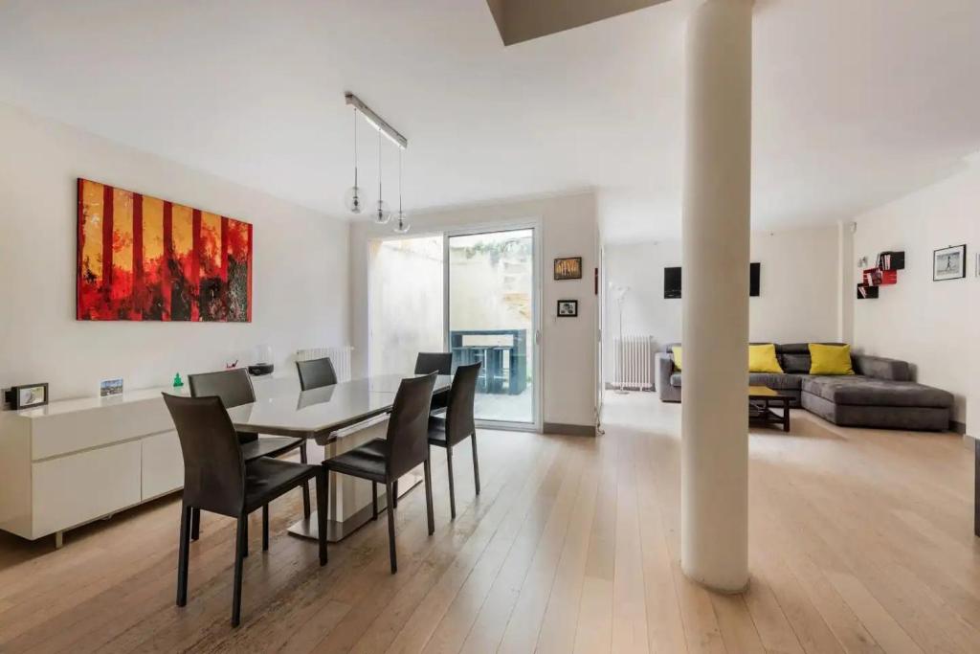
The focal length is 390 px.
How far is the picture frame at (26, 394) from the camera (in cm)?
233.6
